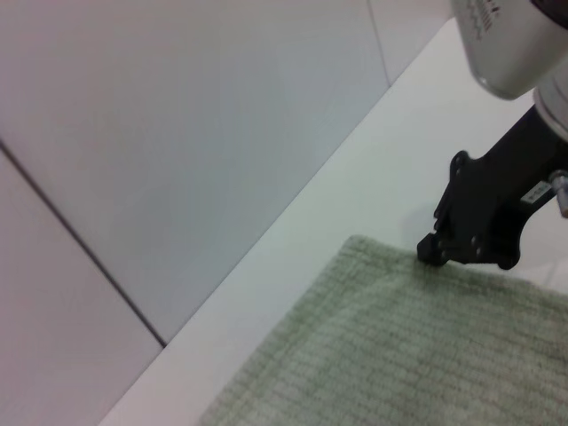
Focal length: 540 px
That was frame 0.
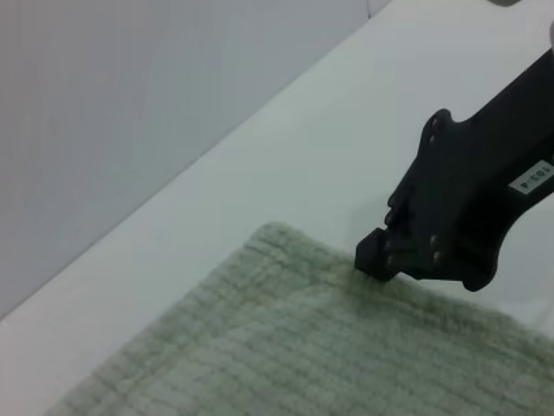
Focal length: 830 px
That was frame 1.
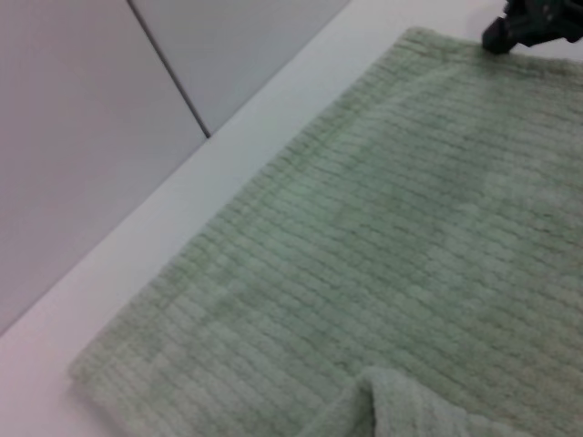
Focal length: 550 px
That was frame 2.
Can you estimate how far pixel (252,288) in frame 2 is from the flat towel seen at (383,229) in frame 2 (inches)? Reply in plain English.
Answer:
My estimate is 3.5 inches.
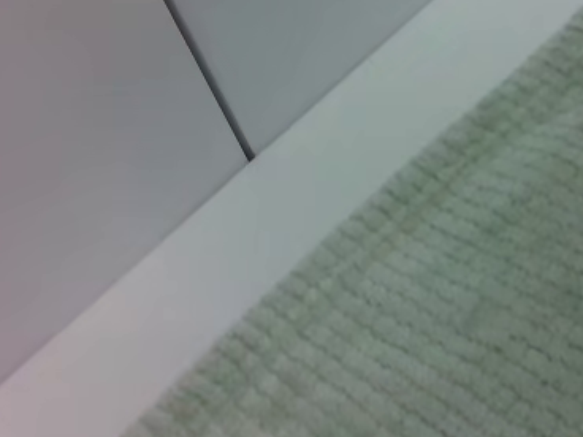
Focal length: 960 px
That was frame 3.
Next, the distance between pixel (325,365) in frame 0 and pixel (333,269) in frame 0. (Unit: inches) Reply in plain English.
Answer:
It comes to 3.3 inches.
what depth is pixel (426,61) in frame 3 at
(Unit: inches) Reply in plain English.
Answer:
The depth is 19.1 inches.
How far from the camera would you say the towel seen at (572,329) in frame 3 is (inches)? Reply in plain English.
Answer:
About 13.4 inches.
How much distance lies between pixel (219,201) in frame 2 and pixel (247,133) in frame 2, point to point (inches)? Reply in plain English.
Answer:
Best guess: 2.8 inches.
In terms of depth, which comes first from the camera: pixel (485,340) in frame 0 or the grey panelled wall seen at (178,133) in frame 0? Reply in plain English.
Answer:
pixel (485,340) in frame 0
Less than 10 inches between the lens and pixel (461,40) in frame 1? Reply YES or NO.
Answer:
NO.
